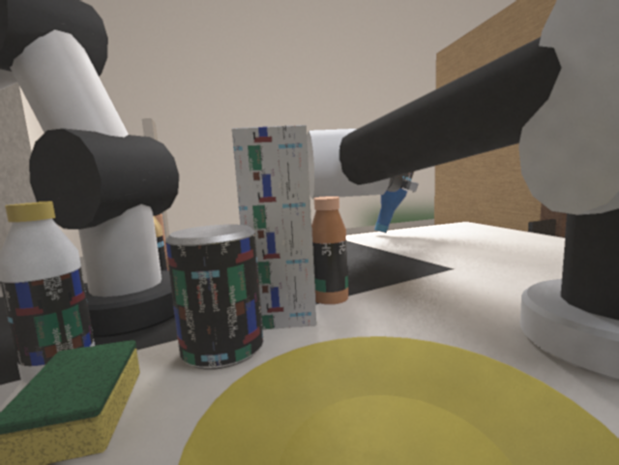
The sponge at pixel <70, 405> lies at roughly 20cm from the camera.
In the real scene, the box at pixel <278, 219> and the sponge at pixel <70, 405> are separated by 20cm, point to point.
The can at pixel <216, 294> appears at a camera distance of 27cm.
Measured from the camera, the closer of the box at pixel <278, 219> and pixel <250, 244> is pixel <250, 244>.
